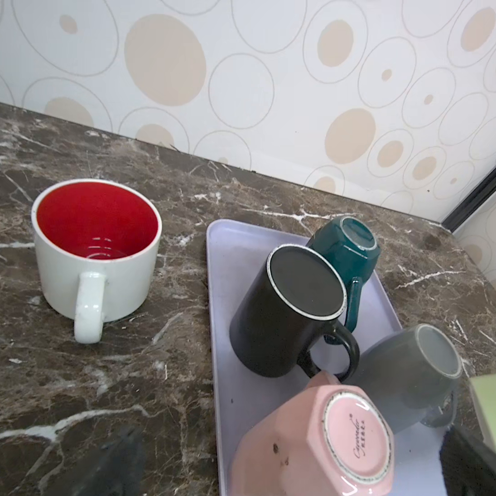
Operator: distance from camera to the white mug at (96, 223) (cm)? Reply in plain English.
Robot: That's 27.1 centimeters.
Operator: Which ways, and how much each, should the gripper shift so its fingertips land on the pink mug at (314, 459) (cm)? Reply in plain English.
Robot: Estimate: 1.4 centimeters right, 6.7 centimeters down and 4.1 centimeters forward.
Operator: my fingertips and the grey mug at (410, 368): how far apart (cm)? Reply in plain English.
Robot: Close to 20.3 centimeters.
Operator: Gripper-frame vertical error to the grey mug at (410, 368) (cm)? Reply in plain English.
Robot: The up/down move of the end effector in its own frame that lines it up with the grey mug at (410, 368) is 10.1 centimeters down.
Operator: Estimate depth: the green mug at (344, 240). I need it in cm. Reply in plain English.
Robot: The green mug at (344, 240) sits about 30.6 centimeters away.
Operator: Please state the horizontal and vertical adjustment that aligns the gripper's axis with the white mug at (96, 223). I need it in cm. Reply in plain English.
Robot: Shift 17.0 centimeters left and 0.3 centimeters up.
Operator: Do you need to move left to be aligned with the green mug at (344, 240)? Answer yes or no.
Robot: No.
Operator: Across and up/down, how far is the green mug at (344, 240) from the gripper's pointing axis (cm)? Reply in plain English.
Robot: The sideways and vertical offset from the gripper's axis to the green mug at (344, 240) is 5.8 centimeters right and 2.3 centimeters down.
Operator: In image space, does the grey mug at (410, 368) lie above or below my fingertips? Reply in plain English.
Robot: The grey mug at (410, 368) appears above the fingertips in the frame.
